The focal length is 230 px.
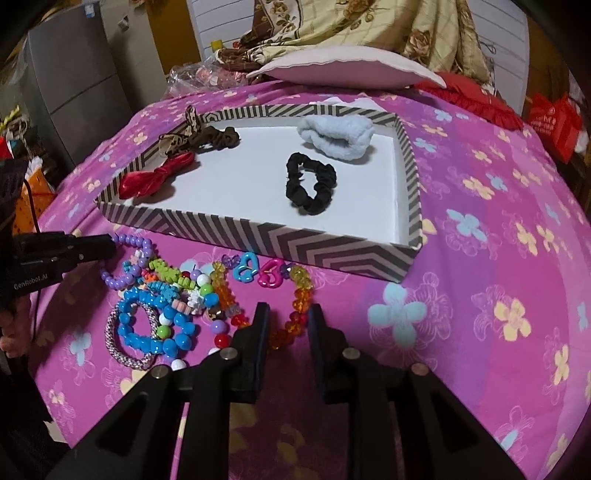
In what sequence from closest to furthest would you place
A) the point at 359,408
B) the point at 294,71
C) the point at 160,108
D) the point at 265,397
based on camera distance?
1. the point at 359,408
2. the point at 265,397
3. the point at 294,71
4. the point at 160,108

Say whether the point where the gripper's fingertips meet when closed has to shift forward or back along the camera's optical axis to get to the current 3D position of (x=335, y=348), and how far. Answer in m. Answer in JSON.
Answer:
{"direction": "back", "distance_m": 0.048}

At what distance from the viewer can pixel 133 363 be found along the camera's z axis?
0.113 meters

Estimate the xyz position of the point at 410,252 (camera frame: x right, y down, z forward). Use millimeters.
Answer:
(66, 0, 106)

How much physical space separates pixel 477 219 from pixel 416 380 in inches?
7.32

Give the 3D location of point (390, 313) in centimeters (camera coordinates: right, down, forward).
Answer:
(6.4, 3.7, 12.3)

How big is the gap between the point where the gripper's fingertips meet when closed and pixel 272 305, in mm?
13

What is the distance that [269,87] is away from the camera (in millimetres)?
486

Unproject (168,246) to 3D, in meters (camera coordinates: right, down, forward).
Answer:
(-0.104, -0.005, 0.182)

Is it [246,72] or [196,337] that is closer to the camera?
[196,337]

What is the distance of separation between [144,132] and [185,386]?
64.8cm

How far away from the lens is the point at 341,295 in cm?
13.5

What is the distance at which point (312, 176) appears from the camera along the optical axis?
0.688 feet

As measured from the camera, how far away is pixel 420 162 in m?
0.215

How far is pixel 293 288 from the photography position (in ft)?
0.469

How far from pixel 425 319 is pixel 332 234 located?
7.9 centimetres

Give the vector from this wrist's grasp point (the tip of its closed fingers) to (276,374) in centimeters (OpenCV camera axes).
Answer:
(-0.6, 3.0, -1.8)

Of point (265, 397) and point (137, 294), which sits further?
point (137, 294)

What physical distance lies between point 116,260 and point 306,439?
22.2 centimetres

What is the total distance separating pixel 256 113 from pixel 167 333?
1.016 feet

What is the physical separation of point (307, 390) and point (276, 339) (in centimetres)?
3.4

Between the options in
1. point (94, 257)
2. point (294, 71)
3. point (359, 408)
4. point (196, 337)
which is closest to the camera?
point (359, 408)

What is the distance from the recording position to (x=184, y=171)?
0.258 meters

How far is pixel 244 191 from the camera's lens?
209 mm

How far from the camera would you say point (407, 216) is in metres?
0.141

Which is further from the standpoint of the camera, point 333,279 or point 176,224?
point 176,224

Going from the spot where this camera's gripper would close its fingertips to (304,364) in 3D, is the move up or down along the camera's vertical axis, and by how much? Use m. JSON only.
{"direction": "down", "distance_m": 0.025}
